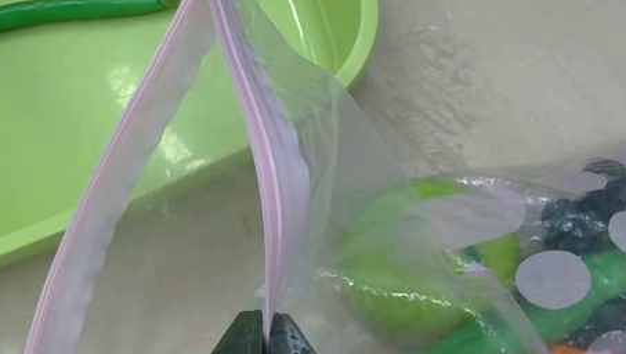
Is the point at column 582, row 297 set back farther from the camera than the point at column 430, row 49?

No

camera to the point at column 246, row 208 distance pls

Depth: 344 millimeters.

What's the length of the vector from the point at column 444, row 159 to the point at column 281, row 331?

Best guess: 244 millimeters.

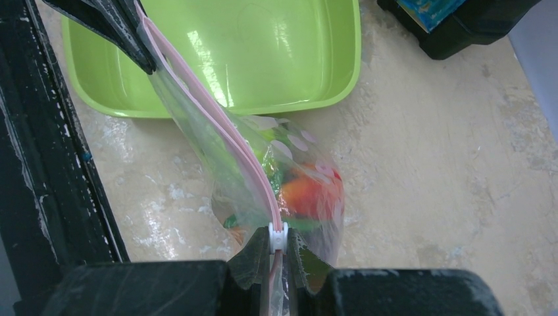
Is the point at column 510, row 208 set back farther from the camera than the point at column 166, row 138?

Yes

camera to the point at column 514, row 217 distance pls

Depth: 466 millimeters.

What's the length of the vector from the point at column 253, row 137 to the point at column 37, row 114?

Best guess: 337 millimeters.

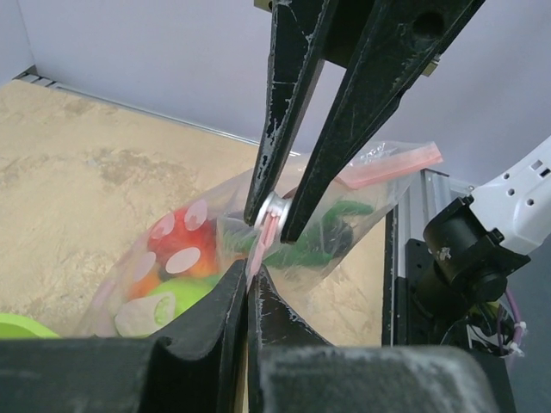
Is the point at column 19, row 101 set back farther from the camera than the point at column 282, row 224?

Yes

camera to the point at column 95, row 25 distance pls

Depth: 655 millimeters.

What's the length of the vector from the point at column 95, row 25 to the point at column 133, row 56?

Best guess: 79 millimeters.

